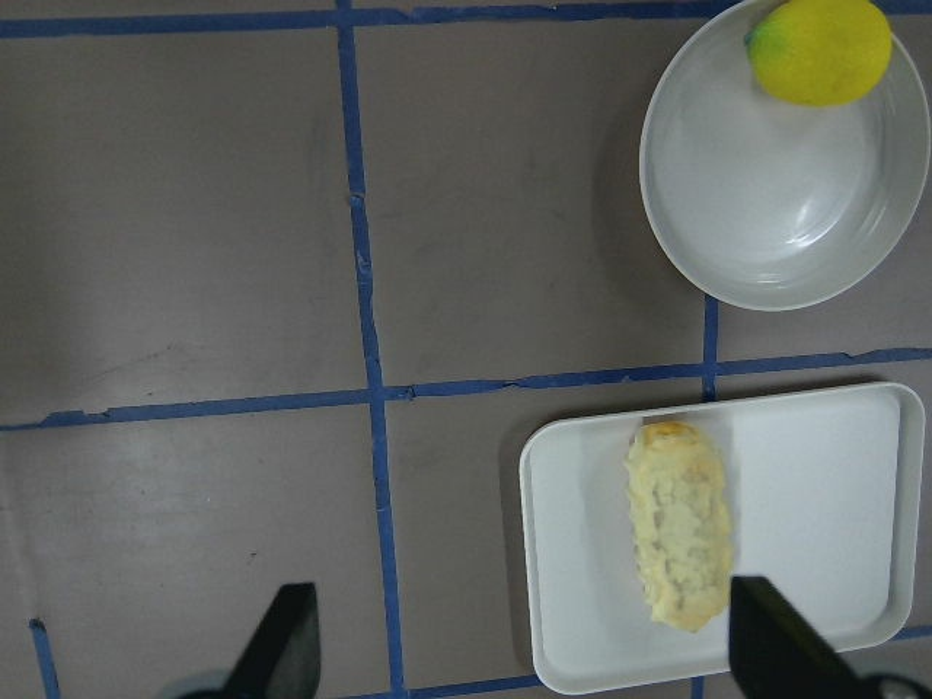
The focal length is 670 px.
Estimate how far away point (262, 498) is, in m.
0.467
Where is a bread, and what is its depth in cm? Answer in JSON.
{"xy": [680, 520], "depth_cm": 46.0}
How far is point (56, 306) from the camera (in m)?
0.425
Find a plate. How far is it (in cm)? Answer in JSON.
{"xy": [823, 465], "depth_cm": 51.0}
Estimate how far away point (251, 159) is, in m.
0.419
